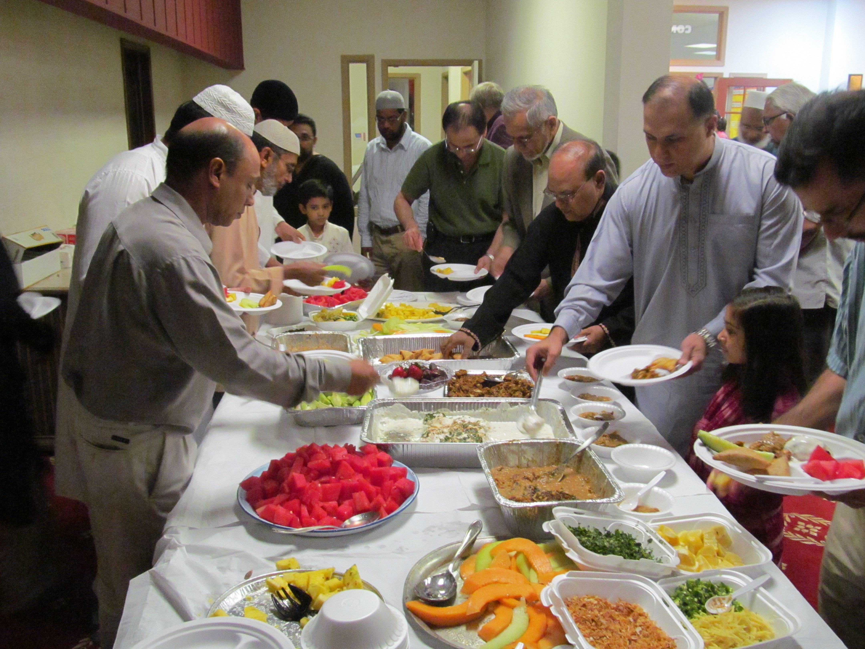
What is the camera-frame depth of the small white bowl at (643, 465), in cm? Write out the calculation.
Edges: (610, 455), (675, 461)
Physical span across the view: about 15.3 cm
Span in the image = sqrt((675 - 610)^2 + (461 - 455)^2) = 65 px
Focal length: about 690 px
Depth = focal length * physical span / span in the image = 690 * 15.3 / 65 = 162.4 cm
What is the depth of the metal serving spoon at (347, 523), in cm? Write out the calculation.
Edges: (276, 532), (379, 514)
Physical span across the view: about 20.8 cm
Span in the image = sqrt((379 - 276)^2 + (532 - 514)^2) = 105 px
Depth = focal length * physical span / span in the image = 690 * 20.8 / 105 = 136.7 cm
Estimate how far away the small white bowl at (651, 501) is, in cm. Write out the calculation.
Edges: (622, 500), (673, 506)
Physical span across the view: about 10.9 cm
Span in the image = sqrt((673 - 622)^2 + (506 - 500)^2) = 51 px
Depth = focal length * physical span / span in the image = 690 * 10.9 / 51 = 147.5 cm
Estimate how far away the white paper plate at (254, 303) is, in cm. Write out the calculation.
Edges: (227, 299), (280, 306)
Physical span across the view: about 18.9 cm
Span in the image = sqrt((280 - 227)^2 + (306 - 299)^2) = 53 px
Depth = focal length * physical span / span in the image = 690 * 18.9 / 53 = 246.1 cm
